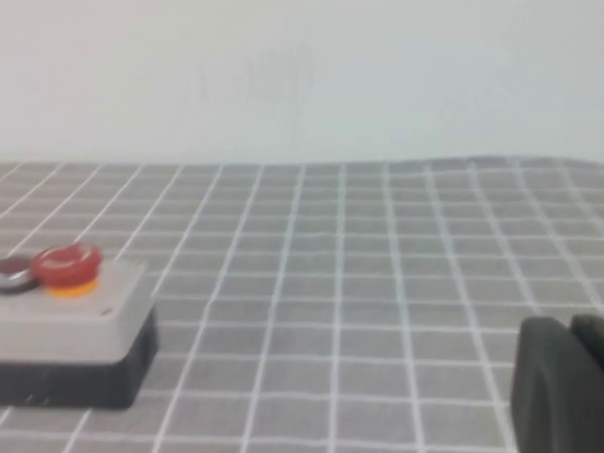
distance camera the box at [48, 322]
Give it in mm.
Approximately 365 millimetres.
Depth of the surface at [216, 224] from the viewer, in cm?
It's roughly 63.2 centimetres from the lens.
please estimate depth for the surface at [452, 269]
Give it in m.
It's 0.536 metres away.
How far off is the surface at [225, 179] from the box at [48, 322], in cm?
About 39.6 centimetres.
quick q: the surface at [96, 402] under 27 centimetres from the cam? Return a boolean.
False
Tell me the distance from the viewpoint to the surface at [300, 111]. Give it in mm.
Roughly 746 millimetres from the viewpoint.
